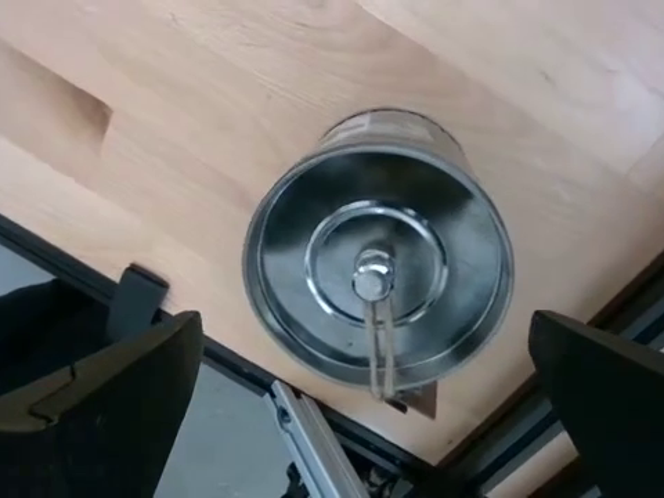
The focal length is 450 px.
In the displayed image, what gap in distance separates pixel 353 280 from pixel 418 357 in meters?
0.032

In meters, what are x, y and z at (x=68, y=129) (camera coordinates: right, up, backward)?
(-0.132, 0.060, -0.219)

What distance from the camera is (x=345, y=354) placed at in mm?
133

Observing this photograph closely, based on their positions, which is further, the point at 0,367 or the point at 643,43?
the point at 0,367

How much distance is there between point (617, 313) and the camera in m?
0.203

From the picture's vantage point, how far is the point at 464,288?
0.121 metres

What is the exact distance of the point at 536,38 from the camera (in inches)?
6.80

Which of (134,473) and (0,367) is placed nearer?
(134,473)

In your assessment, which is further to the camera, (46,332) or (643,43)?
(46,332)

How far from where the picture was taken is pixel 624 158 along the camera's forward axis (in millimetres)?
185

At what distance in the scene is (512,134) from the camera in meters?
0.188

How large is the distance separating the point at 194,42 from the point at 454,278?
6.07 inches

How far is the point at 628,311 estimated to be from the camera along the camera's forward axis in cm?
19.8

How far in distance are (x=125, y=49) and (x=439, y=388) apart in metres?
0.230

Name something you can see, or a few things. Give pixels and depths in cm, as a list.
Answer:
- sixth silver holder (379, 248): 11.9 cm

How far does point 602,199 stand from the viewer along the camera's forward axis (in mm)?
192

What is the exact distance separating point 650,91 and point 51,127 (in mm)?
268

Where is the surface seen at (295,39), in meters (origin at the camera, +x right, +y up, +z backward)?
(-0.015, 0.088, -0.186)
